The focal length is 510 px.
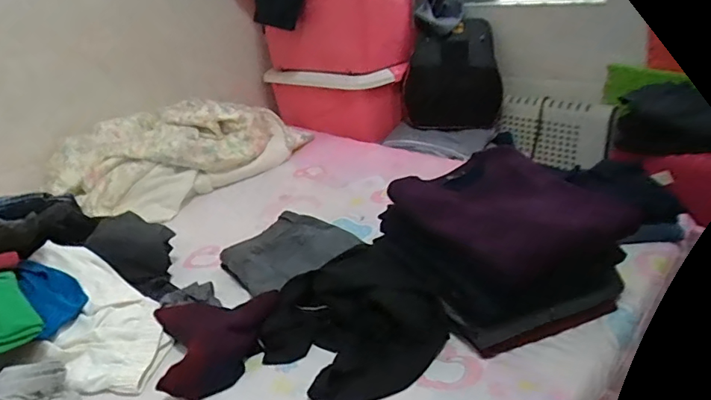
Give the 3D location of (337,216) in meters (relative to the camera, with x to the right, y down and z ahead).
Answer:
(-0.046, 0.042, 1.297)

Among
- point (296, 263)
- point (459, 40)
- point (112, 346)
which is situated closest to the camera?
point (112, 346)

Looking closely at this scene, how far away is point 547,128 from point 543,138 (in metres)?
0.04

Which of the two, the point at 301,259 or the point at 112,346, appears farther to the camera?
the point at 301,259

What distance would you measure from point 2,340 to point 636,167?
4.297ft

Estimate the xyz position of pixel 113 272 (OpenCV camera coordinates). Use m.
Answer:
(-0.486, 0.146, 1.031)

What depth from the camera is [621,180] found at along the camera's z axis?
1.18 meters

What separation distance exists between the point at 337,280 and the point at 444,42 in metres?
1.23

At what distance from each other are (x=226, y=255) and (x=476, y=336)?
0.58 m

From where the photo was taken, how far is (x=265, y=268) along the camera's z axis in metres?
1.03

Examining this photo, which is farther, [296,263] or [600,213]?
[296,263]

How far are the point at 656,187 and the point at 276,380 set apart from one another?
1002mm

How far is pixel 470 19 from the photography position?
76.19 inches

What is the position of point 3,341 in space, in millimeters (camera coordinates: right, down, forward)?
(-553, 222, 807)

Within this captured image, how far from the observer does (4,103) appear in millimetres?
1567

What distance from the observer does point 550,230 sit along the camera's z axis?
80.1cm

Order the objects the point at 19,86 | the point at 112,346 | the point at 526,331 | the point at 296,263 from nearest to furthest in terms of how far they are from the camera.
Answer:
the point at 526,331
the point at 112,346
the point at 296,263
the point at 19,86

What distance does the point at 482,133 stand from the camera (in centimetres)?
173.4

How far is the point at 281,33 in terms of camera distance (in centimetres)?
186.8

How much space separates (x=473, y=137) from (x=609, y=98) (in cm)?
42.7

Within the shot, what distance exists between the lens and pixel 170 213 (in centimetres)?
141.5

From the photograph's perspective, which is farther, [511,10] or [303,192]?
[511,10]

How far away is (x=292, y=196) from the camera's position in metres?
1.43
